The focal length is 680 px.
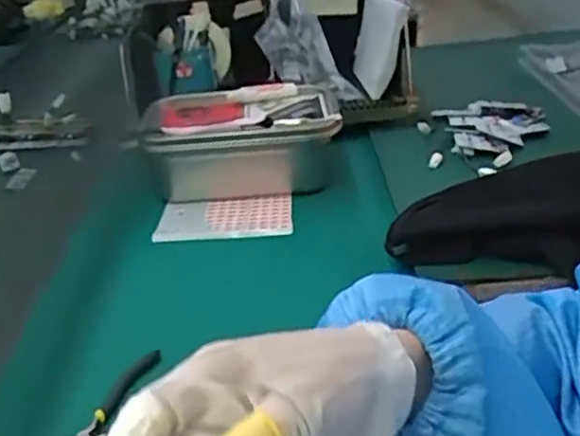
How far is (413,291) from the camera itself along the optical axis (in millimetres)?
345

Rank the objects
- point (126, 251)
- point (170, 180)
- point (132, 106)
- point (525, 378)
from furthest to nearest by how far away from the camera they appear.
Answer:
point (132, 106), point (170, 180), point (126, 251), point (525, 378)

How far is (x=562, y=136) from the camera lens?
36.22 inches

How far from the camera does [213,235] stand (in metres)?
0.759

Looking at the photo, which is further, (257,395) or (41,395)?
(41,395)

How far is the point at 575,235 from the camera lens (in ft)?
2.044

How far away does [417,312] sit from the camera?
1.114 ft

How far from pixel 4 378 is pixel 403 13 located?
0.726 metres

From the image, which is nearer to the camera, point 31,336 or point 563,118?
point 31,336

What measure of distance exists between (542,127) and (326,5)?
443mm

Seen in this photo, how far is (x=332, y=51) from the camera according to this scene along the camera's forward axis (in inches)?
44.68

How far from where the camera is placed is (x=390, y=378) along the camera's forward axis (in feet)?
0.944

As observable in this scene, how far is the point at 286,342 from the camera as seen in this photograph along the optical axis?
11.24 inches

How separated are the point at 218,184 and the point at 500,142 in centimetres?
36.4

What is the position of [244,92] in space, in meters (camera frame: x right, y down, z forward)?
(-0.059, -0.164, 0.882)

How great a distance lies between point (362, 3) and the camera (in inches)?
47.37

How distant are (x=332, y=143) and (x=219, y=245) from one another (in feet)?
0.791

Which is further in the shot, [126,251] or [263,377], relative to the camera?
[126,251]

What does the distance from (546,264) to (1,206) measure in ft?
2.119

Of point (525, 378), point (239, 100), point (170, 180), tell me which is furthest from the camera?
point (239, 100)

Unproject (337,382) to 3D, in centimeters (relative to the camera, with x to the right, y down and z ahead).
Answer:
(1.9, 6.5, 26.8)

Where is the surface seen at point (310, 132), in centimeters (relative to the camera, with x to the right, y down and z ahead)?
(2.4, -10.1, 79.9)

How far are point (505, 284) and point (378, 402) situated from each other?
14.61 inches
